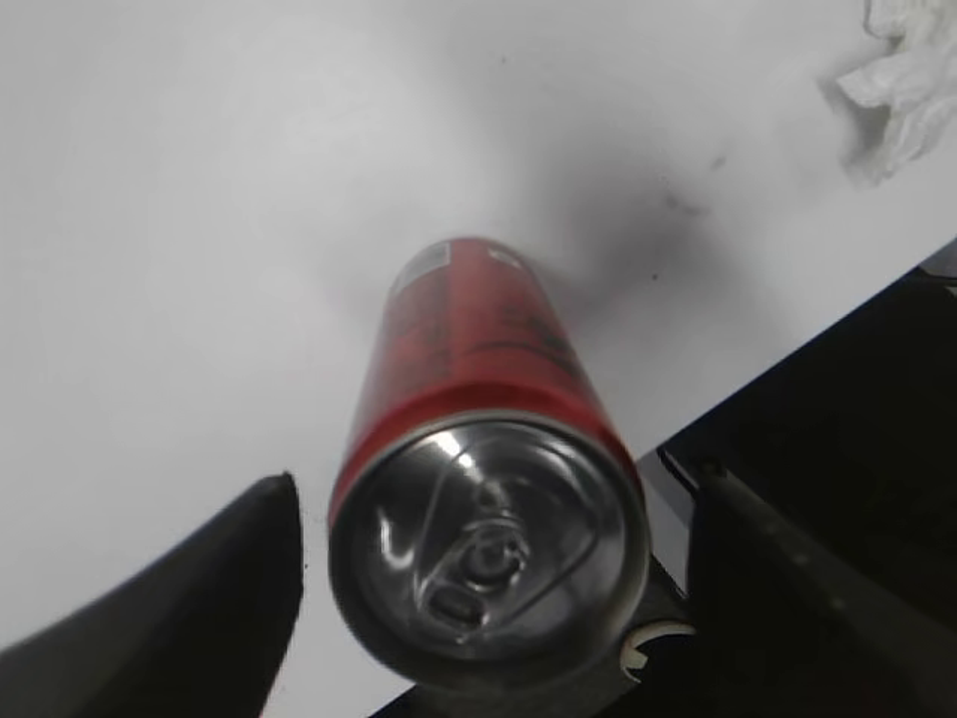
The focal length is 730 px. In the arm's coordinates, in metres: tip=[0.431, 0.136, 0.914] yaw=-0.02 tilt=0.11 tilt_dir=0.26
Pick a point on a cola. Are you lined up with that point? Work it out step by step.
Cola: pixel (479, 450)
Spot straight below the gripper: (495, 530)
Offset right in the image ~ -0.003 m
Offset up in the image ~ 0.014 m
Image right, in the arm's axes = (cos(yaw), sin(yaw)) = (cos(-0.02), sin(-0.02)) = (1.000, -0.020)
Image up, in the arm's axes = (-sin(yaw), cos(yaw)) = (0.020, 1.000)
Move = offset right * image right + offset up * image up = -0.003 * (1.000, -0.020) + 0.014 * (0.020, 1.000) = (-0.003, 0.014) m
Goal = tip + move = (0.431, 0.136) + (-0.003, 0.014) = (0.428, 0.150) m
Distance to move = sqrt((-0.003)**2 + 0.014**2) = 0.014 m
Lined up (within 0.02 m)? 0.014 < 0.02, so yes
